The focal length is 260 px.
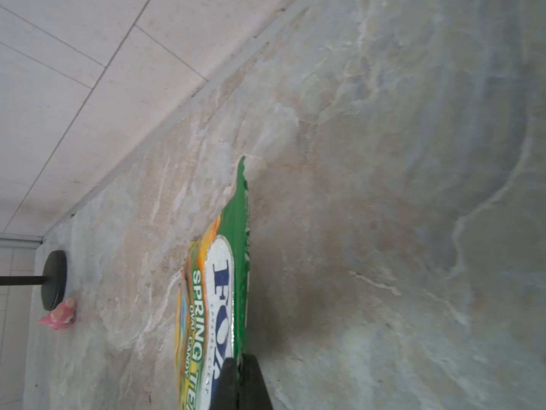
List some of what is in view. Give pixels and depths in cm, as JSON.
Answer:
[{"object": "small pink toy", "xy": [59, 315], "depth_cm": 38.0}]

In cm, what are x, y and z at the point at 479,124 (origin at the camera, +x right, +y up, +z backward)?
(9.5, 3.5, -13.5)

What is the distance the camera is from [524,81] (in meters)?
0.130

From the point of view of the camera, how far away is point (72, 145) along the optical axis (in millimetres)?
328

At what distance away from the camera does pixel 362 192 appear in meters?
0.160

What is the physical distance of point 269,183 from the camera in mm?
201

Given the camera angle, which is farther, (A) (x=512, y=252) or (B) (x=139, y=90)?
(B) (x=139, y=90)

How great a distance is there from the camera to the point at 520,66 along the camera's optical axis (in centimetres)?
13.2

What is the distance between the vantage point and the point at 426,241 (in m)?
0.138

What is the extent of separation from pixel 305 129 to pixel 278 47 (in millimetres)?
79

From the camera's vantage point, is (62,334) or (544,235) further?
(62,334)

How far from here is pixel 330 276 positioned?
0.526ft

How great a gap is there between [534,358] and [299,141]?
15.2cm

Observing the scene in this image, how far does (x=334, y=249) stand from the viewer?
0.532 ft

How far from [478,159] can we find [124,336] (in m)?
0.365

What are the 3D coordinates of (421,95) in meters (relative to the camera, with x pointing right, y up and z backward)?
(0.078, 0.054, -0.152)

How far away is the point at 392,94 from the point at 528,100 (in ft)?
0.183

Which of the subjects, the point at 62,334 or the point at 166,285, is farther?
the point at 62,334
